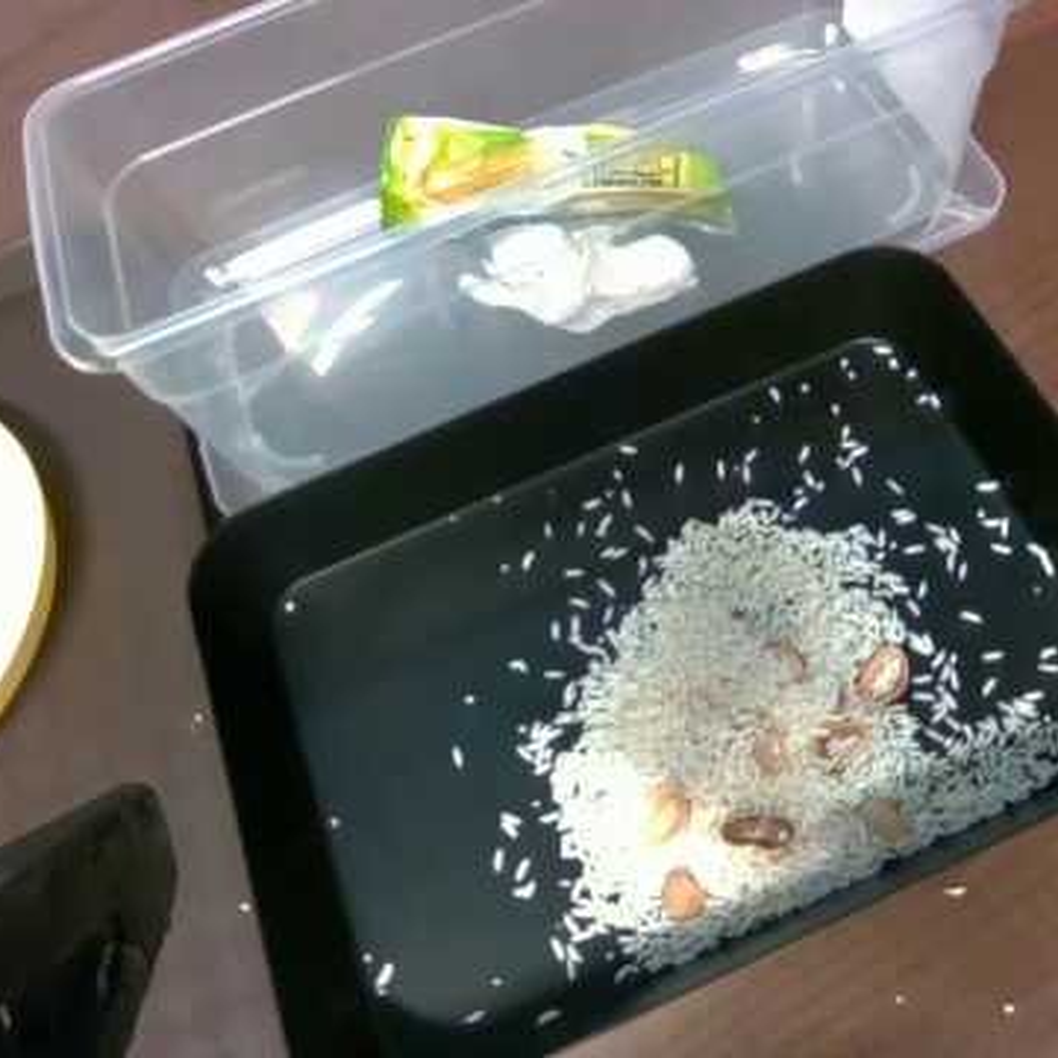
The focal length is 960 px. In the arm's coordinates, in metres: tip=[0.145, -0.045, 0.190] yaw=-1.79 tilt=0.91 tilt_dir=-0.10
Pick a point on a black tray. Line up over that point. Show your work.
Black tray: pixel (360, 618)
Going straight down, the gripper lands at: (724, 962)
Gap right in the image ~ -0.121 m
Gap up in the image ~ 0.107 m
Image right, in the arm's axes = (cos(yaw), sin(yaw)) = (cos(-1.79), sin(-1.79)) = (-0.217, -0.976)
Image up, in the arm's axes = (-sin(yaw), cos(yaw)) = (0.976, -0.217)
Move = gap right * image right + gap up * image up = -0.121 * (-0.217, -0.976) + 0.107 * (0.976, -0.217) = (0.131, 0.095) m
New position = tip + move = (0.145, -0.045) + (0.131, 0.095) = (0.276, 0.050) m
Length of the move = sqrt(0.131**2 + 0.095**2) = 0.162 m
Lined up to begin with (within 0.02 m)? 0.162 >= 0.02, so no
